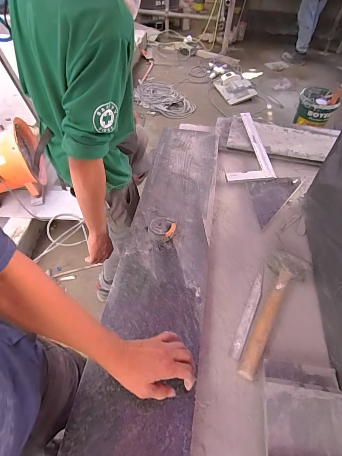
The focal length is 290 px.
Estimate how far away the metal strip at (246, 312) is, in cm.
68.7
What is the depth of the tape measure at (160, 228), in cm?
76.4
